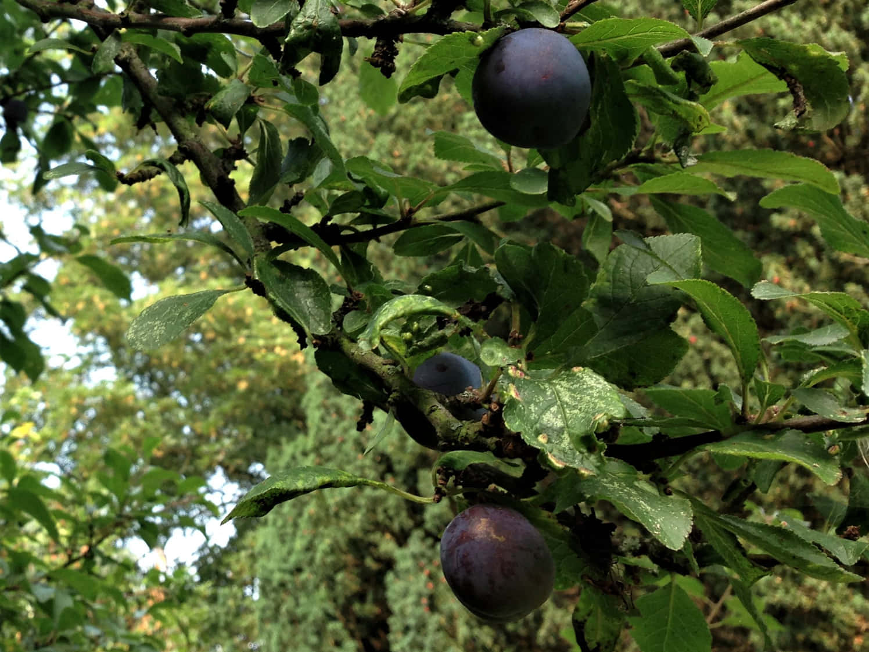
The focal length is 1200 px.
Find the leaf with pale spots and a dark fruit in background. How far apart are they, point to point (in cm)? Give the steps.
Leaf with pale spots: at (562, 413), depth ≈ 34.2 cm
Dark fruit in background: at (532, 89), depth ≈ 36.1 cm
Offset across the image ≈ 9.6 cm
Depth offset = 36.1 − 34.2 = 1.9 cm
Distance = √(offset across the image² + depth offset²) = √(9.6² + 1.9²) = 9.8 cm
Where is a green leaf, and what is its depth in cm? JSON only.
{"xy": [297, 489], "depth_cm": 35.8}
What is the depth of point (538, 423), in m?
0.341
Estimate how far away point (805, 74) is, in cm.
39.2
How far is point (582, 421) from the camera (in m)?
0.338
